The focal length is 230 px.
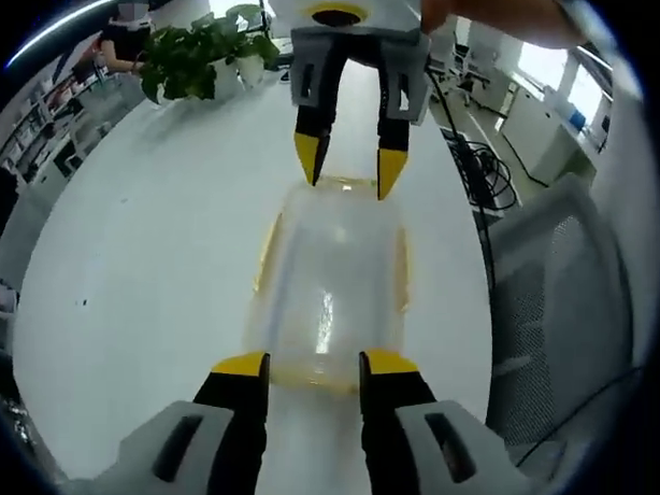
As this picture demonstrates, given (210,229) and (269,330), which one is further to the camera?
(210,229)

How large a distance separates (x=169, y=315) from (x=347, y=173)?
30.5 centimetres

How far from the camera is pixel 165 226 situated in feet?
0.912

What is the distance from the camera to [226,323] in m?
0.215

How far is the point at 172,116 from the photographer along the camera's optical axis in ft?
1.573

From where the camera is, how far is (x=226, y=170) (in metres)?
0.328

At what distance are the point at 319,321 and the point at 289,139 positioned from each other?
0.303 meters

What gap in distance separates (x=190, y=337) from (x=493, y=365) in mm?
353

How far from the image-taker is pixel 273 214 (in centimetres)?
28.1

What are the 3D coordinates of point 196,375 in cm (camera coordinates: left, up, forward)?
(14.3, -13.7, 18.5)

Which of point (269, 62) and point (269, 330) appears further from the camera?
point (269, 62)

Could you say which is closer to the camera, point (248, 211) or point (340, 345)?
point (340, 345)

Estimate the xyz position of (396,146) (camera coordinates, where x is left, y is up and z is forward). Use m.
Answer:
(-0.048, 0.073, 0.149)

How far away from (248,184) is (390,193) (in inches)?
7.94

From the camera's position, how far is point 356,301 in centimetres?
22.7

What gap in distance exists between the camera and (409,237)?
0.864 ft

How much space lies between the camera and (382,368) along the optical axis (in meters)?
0.091

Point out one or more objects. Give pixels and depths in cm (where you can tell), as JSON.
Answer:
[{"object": "grey chair", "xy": [558, 298]}, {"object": "potted plant", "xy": [192, 56]}, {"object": "white table", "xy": [149, 255], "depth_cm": 25.5}, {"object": "clear plastic container", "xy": [330, 282]}]
